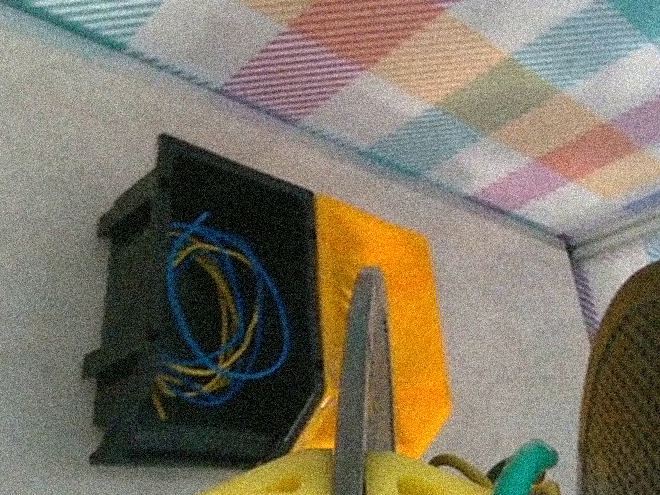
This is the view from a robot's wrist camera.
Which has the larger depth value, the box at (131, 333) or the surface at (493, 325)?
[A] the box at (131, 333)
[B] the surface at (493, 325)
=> [B] the surface at (493, 325)
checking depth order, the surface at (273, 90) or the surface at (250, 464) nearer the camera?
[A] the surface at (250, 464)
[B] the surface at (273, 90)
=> [A] the surface at (250, 464)
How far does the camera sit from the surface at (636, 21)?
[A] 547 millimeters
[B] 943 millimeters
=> [A] 547 millimeters
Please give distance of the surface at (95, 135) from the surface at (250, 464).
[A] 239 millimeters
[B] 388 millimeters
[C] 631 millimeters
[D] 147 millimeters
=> [A] 239 millimeters
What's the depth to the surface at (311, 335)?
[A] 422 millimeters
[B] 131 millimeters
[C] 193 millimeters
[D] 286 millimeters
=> [A] 422 millimeters
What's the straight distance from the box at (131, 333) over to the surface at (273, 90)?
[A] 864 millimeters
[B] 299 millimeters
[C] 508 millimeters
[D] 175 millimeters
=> [B] 299 millimeters
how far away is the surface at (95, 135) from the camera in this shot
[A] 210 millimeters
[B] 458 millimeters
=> [B] 458 millimeters
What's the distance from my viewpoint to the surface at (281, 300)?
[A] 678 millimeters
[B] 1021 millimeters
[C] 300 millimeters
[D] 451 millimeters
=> [D] 451 millimeters
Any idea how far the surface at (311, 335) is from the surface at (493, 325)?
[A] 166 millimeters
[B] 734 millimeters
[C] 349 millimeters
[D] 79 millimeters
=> [C] 349 millimeters
